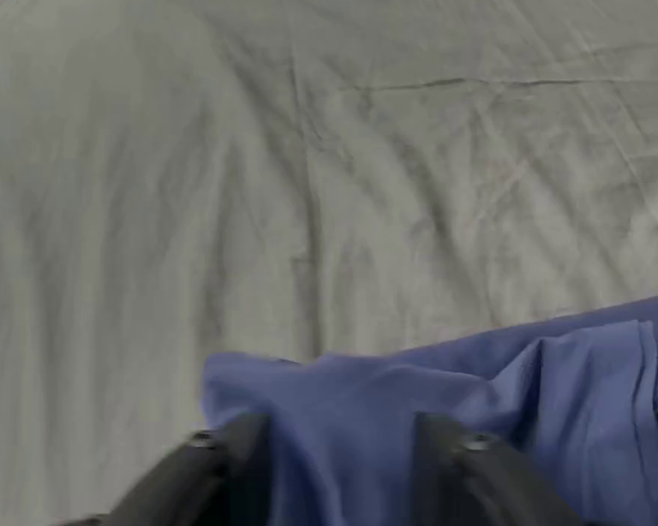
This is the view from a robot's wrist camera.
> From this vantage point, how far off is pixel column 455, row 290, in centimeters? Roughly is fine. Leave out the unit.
21
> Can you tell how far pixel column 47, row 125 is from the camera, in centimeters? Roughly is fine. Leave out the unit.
31
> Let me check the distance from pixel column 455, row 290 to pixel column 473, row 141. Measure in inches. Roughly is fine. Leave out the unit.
4
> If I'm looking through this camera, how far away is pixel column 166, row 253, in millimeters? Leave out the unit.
235
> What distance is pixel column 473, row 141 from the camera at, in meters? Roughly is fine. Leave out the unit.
0.25
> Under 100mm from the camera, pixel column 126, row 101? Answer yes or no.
no
